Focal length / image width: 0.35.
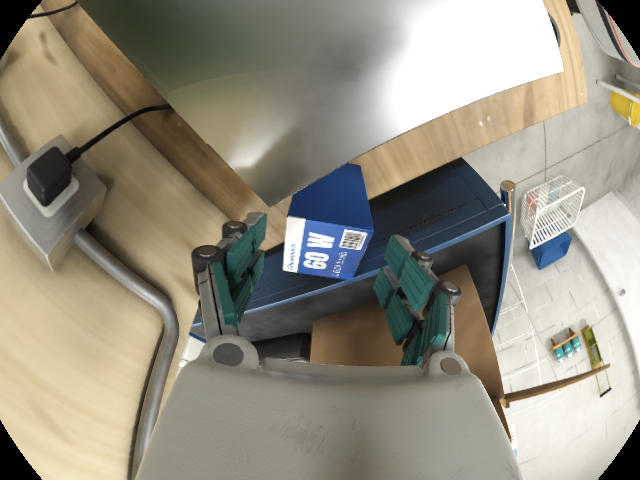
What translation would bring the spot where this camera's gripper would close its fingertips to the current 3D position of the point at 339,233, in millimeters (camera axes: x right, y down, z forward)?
(11, -20, 13)

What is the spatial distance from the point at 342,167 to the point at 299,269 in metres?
0.114

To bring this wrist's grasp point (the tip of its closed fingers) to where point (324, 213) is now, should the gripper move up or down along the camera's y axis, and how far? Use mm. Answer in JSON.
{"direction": "up", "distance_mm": 35}

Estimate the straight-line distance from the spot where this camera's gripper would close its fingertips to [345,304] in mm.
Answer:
167

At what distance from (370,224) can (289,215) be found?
6.0 cm

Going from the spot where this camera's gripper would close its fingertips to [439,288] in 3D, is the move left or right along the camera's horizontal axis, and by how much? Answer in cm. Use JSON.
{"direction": "right", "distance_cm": 5.4}

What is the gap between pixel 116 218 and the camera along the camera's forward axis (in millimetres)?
155

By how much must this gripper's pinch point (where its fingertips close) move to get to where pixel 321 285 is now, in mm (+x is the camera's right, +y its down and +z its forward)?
(-2, 38, 108)

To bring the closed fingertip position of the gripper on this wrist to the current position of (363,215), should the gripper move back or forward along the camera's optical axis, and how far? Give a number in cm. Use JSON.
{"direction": "forward", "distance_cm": 2.1}

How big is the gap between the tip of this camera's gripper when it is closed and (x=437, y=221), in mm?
139

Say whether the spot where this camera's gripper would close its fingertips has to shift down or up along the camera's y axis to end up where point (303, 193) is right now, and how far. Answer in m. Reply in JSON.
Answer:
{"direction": "up", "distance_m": 0.053}

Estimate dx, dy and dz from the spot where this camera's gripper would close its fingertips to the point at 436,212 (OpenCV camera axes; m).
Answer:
(0.124, -0.046, 0.069)

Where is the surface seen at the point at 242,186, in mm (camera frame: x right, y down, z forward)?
(-98, -68, 263)

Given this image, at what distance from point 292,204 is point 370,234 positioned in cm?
6.2

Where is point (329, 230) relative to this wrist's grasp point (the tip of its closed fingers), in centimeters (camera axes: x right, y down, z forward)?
(0.3, -2.2, 1.2)

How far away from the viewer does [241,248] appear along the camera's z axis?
101 millimetres

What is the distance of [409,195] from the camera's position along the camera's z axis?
0.854 feet

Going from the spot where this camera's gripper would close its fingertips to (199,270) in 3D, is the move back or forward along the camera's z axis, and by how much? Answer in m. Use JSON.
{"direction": "back", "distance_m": 0.066}

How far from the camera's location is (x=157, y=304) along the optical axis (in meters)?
0.159

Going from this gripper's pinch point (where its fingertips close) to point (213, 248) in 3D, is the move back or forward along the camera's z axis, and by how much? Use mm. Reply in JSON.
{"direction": "back", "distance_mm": 59}
